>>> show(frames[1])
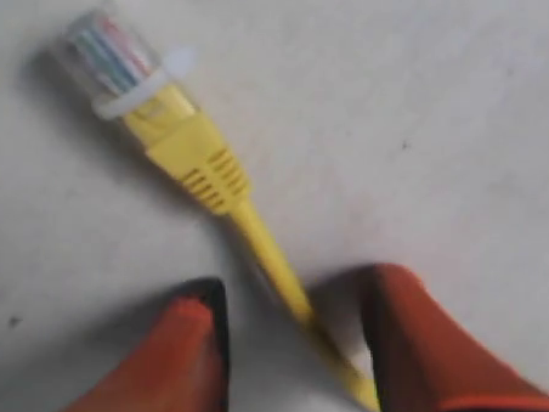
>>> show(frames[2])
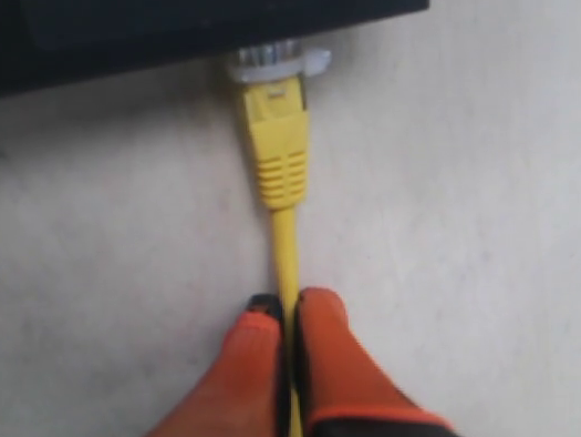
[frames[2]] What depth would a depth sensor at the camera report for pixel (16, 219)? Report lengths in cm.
10.4 cm
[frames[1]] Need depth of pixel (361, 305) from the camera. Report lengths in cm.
13.6 cm
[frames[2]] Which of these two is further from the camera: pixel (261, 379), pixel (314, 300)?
pixel (314, 300)
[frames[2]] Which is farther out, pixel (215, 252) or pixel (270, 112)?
pixel (215, 252)
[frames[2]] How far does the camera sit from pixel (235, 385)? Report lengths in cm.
8.2 cm
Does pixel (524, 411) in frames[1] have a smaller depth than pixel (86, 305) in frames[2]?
yes
